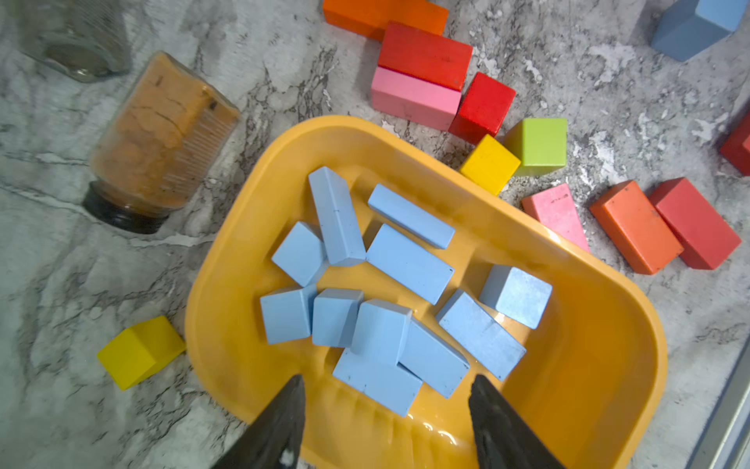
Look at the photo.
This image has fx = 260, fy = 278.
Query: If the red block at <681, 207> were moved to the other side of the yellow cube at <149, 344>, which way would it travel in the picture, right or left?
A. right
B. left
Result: B. left
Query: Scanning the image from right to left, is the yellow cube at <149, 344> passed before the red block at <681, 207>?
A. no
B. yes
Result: A. no
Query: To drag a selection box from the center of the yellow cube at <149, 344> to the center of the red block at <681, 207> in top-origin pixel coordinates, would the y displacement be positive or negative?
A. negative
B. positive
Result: A. negative
